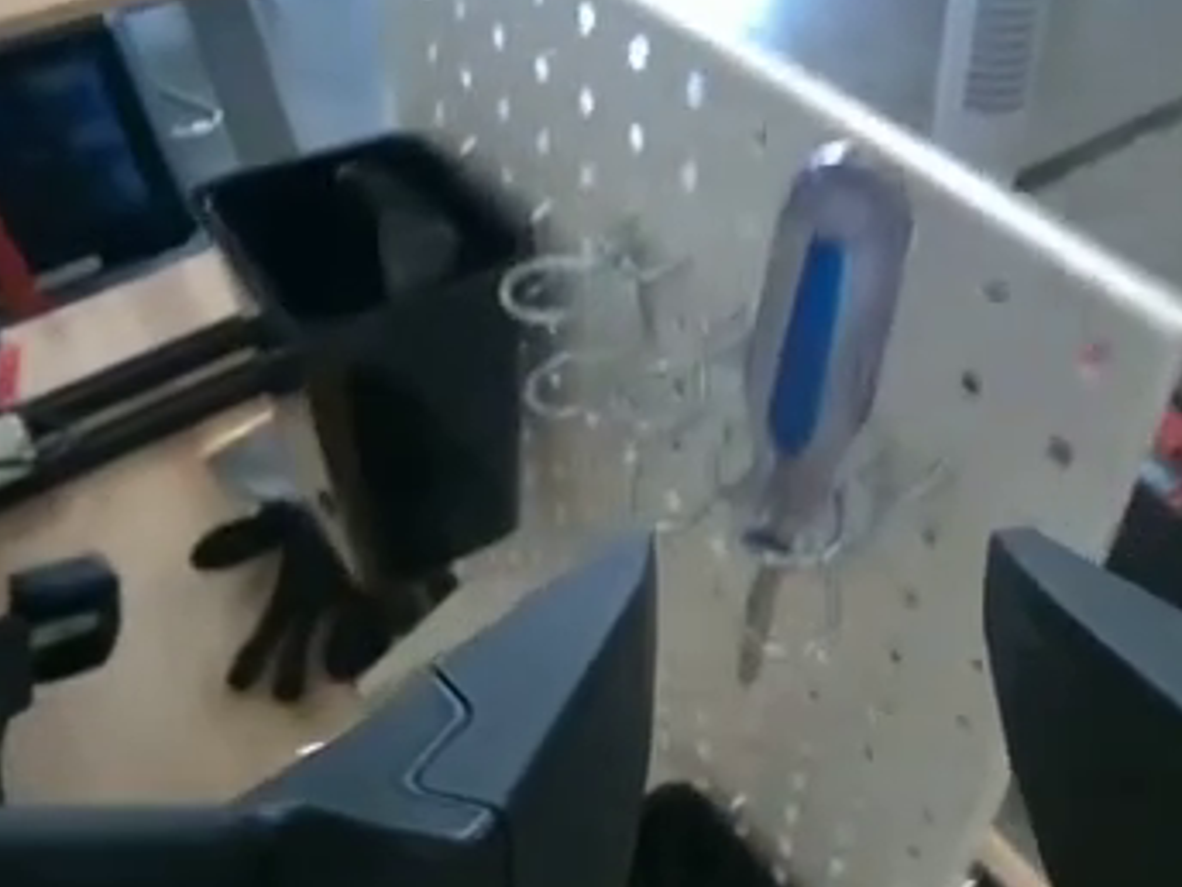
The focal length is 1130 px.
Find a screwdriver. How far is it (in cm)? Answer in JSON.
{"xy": [826, 300], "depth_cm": 25.5}
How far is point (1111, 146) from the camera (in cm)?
261.0
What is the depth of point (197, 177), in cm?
221.6
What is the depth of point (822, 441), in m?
0.280
